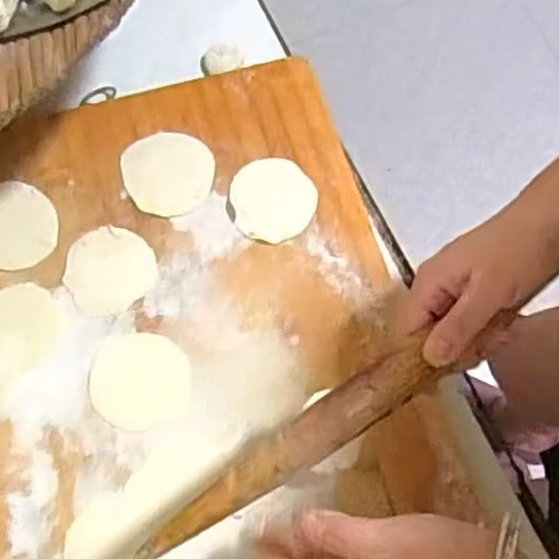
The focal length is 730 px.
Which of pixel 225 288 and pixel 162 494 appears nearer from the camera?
pixel 162 494

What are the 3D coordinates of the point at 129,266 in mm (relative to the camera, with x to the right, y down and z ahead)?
(-107, -10, 513)

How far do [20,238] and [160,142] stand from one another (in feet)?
0.410

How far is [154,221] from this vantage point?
0.528 meters

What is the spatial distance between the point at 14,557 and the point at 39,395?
10.3cm

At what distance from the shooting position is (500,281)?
0.416 metres

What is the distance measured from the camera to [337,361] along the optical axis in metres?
0.507

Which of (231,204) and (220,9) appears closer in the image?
(231,204)

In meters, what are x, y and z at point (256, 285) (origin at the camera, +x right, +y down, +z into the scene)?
(-0.016, 0.004, 0.522)

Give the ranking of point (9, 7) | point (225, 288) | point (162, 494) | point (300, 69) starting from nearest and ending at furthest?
point (9, 7), point (162, 494), point (225, 288), point (300, 69)

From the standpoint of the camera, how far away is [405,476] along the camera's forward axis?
1.599 feet

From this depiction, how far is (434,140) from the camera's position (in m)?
1.493

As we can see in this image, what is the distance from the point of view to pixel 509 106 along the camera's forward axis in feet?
5.025

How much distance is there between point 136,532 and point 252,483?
12.4cm

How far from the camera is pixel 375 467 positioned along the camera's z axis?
1.597 ft

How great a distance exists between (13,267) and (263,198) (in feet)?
0.610

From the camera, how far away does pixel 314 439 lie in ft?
1.281

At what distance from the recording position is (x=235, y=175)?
54.0 cm

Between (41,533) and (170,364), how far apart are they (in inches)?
5.34

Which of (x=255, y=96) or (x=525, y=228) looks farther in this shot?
(x=255, y=96)

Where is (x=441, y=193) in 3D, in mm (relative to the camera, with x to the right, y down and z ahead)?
(322, -173, 1465)

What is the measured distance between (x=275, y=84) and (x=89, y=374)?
0.265m

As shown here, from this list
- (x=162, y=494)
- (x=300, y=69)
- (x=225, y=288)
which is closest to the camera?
(x=162, y=494)
